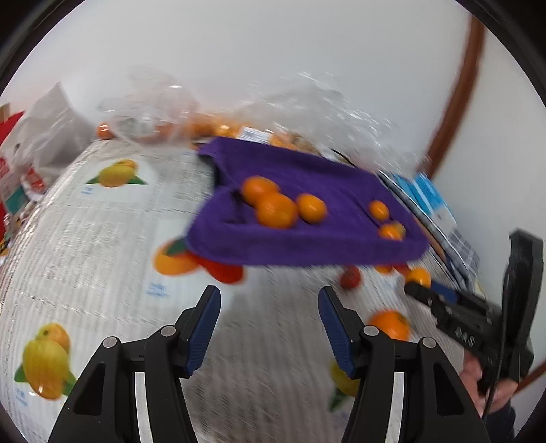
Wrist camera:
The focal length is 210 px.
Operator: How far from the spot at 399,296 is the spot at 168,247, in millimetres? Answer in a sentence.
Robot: The 3D distance between the spot at 168,247 and the spot at 399,296 comes to 265 mm.
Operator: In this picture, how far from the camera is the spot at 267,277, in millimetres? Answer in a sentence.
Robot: From the lens, the spot at 267,277 is about 186 mm away.
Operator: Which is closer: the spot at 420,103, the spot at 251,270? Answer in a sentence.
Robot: Between the spot at 420,103 and the spot at 251,270, the one that comes first in depth is the spot at 251,270.
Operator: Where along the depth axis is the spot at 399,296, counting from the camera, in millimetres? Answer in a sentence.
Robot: The camera sees the spot at 399,296 at a depth of 217 mm.
